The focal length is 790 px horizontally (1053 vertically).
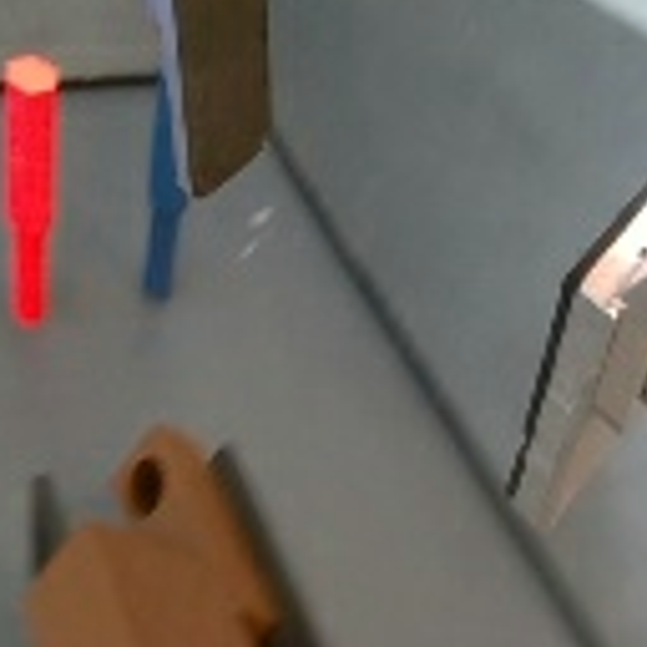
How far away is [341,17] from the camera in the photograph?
56.7cm

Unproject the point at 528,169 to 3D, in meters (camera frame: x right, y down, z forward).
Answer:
(0.118, -0.066, 0.470)

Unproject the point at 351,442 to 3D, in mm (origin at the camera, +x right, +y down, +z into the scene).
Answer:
(15, 48, 416)

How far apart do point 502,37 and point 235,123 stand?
0.376m

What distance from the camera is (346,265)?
19.89 inches

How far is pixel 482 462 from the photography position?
1.399 ft

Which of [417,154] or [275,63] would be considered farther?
[275,63]

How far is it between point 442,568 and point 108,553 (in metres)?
0.202

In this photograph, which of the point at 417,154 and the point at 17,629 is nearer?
the point at 17,629

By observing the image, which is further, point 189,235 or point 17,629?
point 189,235

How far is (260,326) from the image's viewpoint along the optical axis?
449mm

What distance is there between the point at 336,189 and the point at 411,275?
0.076 metres

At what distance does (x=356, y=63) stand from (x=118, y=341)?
9.15 inches

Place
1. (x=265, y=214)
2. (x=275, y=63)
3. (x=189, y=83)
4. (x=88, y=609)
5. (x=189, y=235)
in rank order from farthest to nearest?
(x=275, y=63) > (x=265, y=214) > (x=189, y=235) > (x=88, y=609) > (x=189, y=83)

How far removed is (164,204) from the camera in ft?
1.332

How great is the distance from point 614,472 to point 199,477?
0.689 feet

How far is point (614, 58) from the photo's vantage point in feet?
1.543

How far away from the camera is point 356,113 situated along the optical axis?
1.759 ft

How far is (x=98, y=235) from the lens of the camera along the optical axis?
1.494 feet

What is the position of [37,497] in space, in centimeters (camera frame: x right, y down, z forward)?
(-10.4, 4.8, 28.3)

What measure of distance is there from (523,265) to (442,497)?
0.113 m

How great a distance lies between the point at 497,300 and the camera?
451 mm

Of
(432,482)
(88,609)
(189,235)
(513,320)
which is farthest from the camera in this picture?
(189,235)
